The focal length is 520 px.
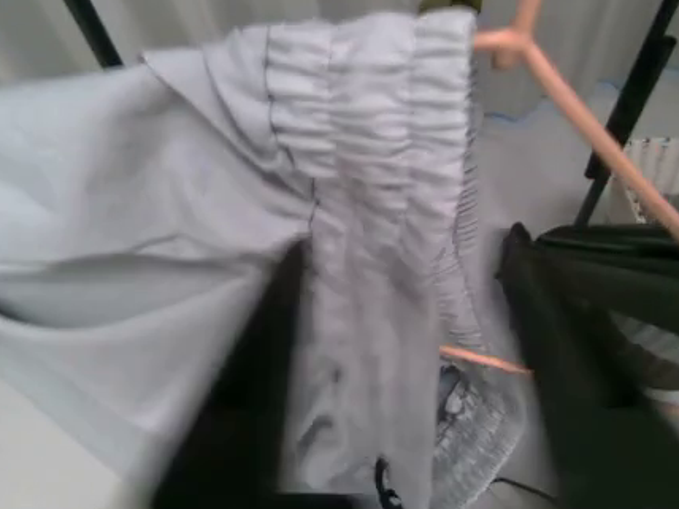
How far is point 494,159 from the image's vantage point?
1.576 m

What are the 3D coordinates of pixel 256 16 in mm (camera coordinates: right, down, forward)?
(-185, -536, 1170)

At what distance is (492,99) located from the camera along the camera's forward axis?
1.599m

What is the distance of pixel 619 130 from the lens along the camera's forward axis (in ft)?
2.766

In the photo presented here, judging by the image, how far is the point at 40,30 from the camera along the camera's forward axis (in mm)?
1078

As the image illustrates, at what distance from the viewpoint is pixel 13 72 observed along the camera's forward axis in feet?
3.606

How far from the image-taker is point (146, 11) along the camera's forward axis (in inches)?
42.87

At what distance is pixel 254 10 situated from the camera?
45.75 inches

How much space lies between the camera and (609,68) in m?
1.632

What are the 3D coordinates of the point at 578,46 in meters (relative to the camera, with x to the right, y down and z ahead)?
(0.721, -0.627, 1.523)

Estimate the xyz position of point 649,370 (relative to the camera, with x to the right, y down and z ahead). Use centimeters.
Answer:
(65.9, 24.6, 105.8)

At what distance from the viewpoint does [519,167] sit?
62.16 inches
